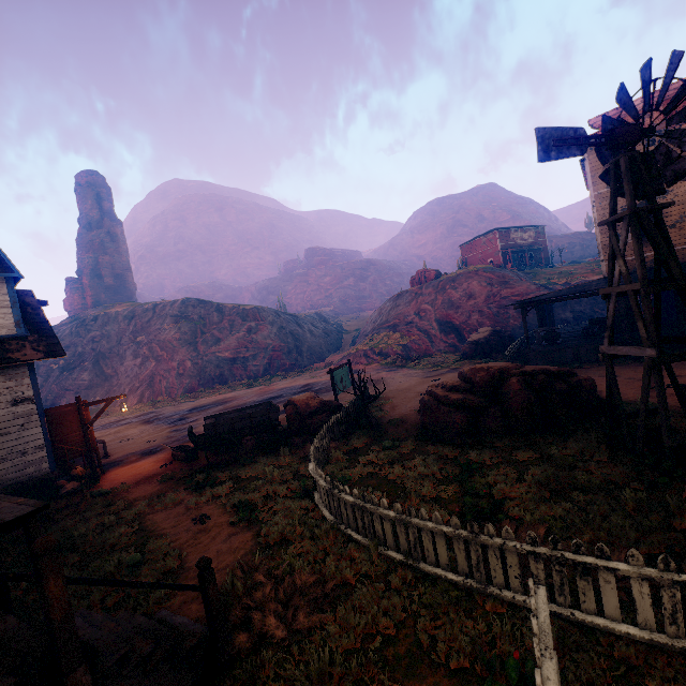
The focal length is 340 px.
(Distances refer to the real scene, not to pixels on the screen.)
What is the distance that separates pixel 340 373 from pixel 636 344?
14.3m

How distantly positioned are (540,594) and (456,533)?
4.36ft

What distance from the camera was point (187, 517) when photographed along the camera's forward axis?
881 centimetres

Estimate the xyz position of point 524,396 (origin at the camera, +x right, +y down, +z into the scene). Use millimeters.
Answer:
(5181, 1513, 9781)

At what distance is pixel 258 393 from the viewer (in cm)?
2955

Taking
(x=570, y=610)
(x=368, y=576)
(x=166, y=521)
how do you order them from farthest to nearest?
(x=166, y=521)
(x=368, y=576)
(x=570, y=610)

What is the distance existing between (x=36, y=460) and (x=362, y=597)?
12903mm

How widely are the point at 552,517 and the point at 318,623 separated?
427 centimetres

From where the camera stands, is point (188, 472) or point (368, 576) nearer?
point (368, 576)

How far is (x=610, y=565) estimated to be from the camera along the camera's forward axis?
12.4ft

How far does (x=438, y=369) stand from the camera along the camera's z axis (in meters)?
24.6

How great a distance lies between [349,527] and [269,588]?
214 cm

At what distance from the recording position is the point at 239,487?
33.2 feet

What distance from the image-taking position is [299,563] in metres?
5.88

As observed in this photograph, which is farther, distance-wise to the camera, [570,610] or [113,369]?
[113,369]

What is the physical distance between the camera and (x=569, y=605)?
4164 millimetres

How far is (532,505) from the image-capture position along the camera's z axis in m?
6.51

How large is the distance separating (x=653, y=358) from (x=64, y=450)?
18.7 metres

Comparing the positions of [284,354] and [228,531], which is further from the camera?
[284,354]

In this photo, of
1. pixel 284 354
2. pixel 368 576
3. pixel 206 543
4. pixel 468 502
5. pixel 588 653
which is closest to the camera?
pixel 588 653

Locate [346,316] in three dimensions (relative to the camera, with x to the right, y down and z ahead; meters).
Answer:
(0.73, -5.12, 66.81)

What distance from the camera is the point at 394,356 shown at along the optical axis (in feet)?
104

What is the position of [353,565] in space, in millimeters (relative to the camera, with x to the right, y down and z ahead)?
(173, 3779, 5828)
